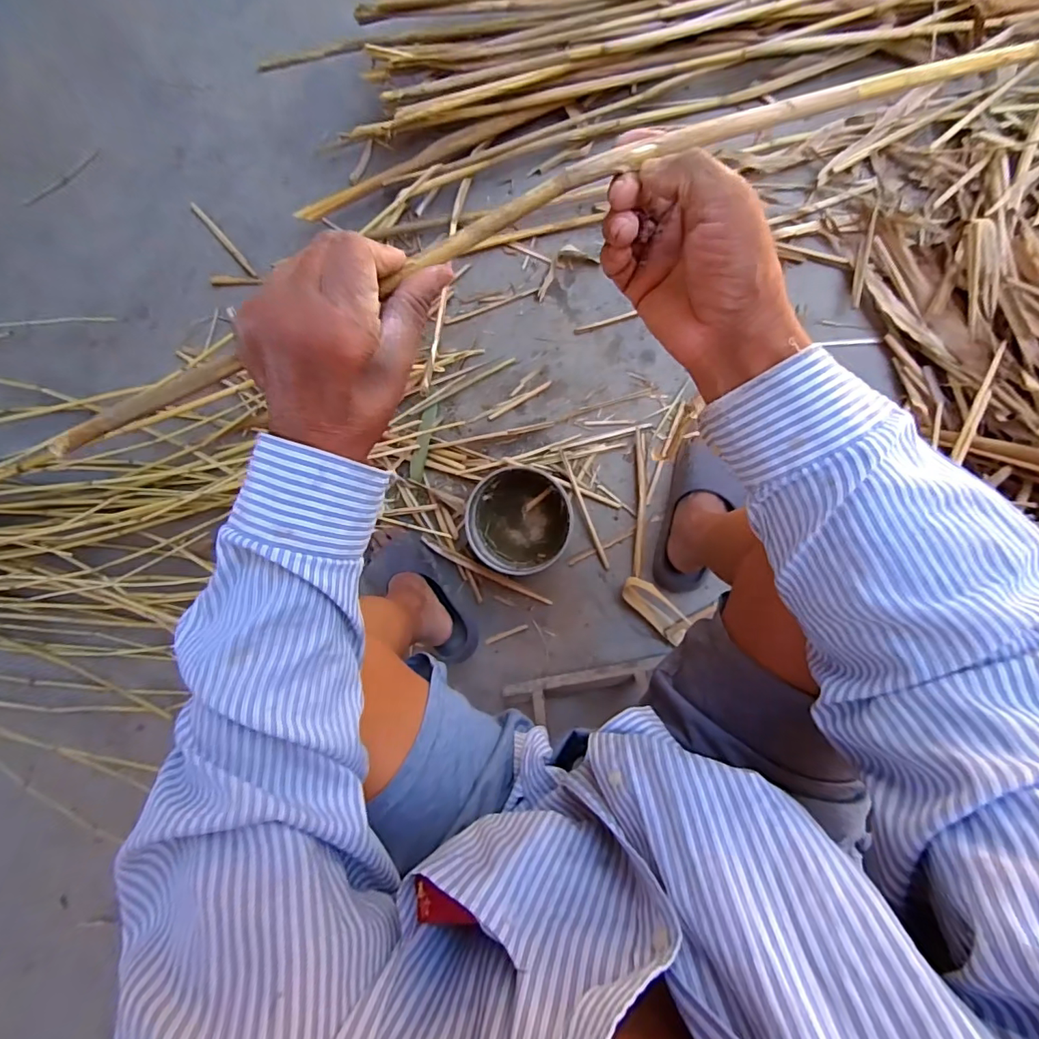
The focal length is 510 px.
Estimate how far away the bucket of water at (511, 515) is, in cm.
79.6
